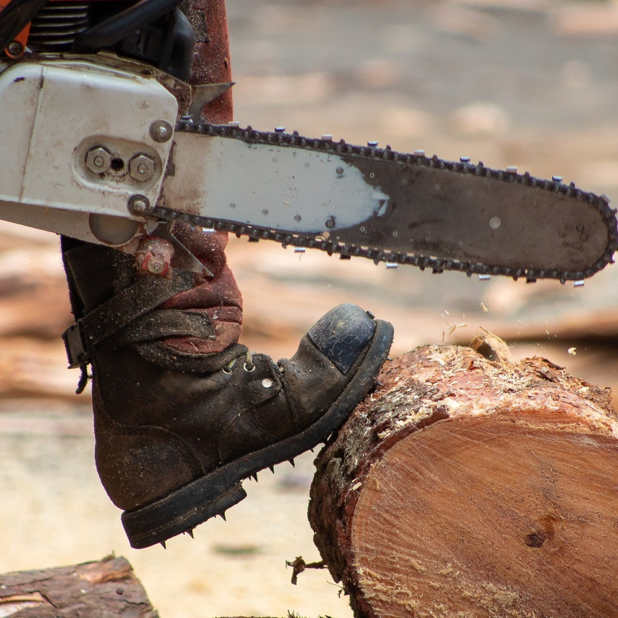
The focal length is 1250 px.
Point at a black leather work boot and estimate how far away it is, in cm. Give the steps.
Pixel: (198, 392)
Endpoints: (72, 364), (347, 416)
Span in the image = √((347 − 72)² + (416 − 364)²) = 280 px
True span ≈ 24.1 cm
Depth = focal length × true span ÷ span in the image = 1250 × 24.1 ÷ 280 = 107.6 cm
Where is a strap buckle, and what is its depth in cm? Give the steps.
Pixel: (75, 347)
Endpoints: (71, 324), (79, 366)
Span in the image = √((79 − 71)² + (366 − 324)²) = 43 px
True span ≈ 3.7 cm
Depth = focal length × true span ÷ span in the image = 1250 × 3.7 ÷ 43 = 107.6 cm
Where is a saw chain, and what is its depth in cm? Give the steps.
Pixel: (404, 159)
Endpoints: (153, 208), (616, 241)
Span in the image = √((616 − 153)² + (241 − 208)²) = 464 px
True span ≈ 37.6 cm
Depth = focal length × true span ÷ span in the image = 1250 × 37.6 ÷ 464 = 101.3 cm
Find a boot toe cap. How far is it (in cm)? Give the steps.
Pixel: (343, 334)
Endpoints: (327, 357), (361, 308)
Span in the image = √((361 − 327)² + (357 − 308)²) = 60 px
True span ≈ 5.2 cm
Depth = focal length × true span ÷ span in the image = 1250 × 5.2 ÷ 60 = 108.3 cm
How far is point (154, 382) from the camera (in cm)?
106.4
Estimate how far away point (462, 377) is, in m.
1.073
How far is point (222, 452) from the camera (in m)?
1.077
